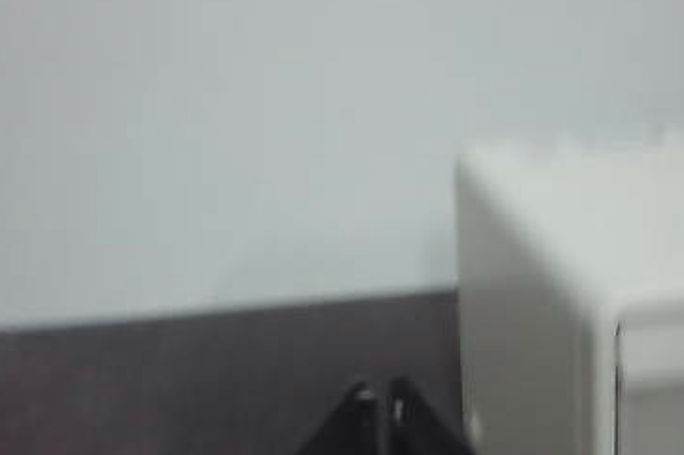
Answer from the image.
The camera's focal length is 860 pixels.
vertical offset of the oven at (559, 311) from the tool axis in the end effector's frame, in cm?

6.8 cm down

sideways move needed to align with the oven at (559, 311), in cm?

6.0 cm right

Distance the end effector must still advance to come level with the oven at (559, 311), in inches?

5.8 in

